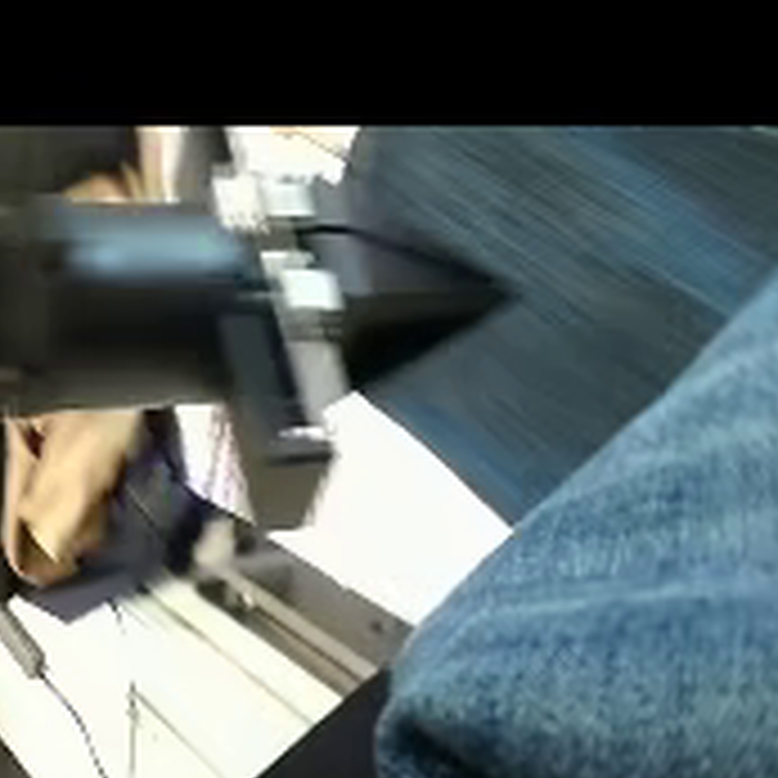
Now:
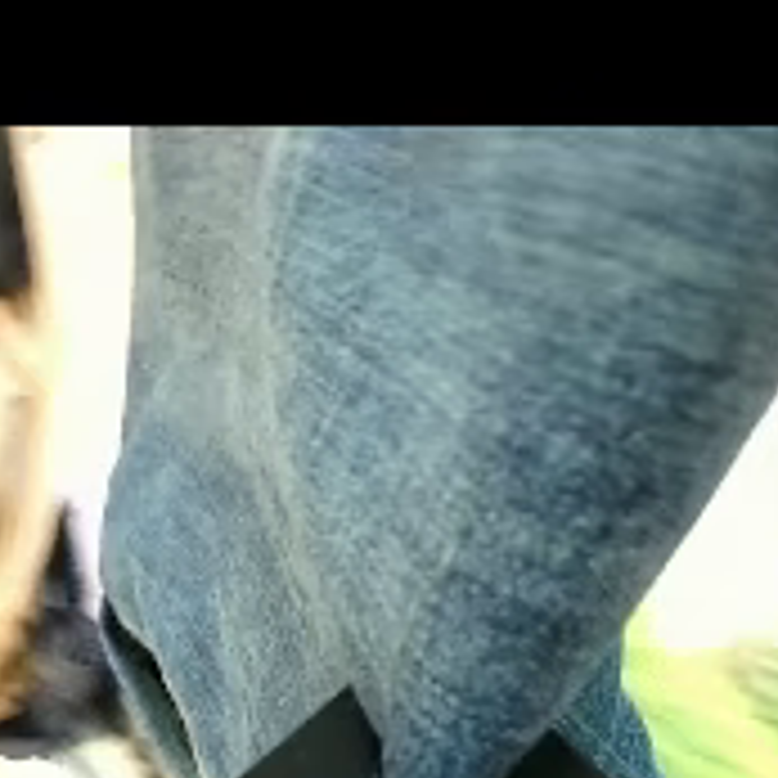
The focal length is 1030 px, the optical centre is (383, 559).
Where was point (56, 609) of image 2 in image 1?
[155, 453]
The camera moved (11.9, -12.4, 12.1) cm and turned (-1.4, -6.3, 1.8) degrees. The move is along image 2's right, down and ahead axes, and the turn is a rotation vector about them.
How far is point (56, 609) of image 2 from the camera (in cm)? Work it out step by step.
Match in image 1: (155, 453)
Lens distortion: small
Without the rotation = (155, 453) rotated by (1.4, 6.3, -1.8) degrees = (267, 435)
Shift in x = 267 − 56 = 211 px
Pixels from centre = 267 − 383 = -116 px
Depth = (focal length × move right − pixels from centre × move ahead) ÷ shift = (1030 × 11.9 − (-116) × 12.1) ÷ 211 = (12257 − (-1403.6)) ÷ 211 = 13660.6 ÷ 211 = 64.7 cm
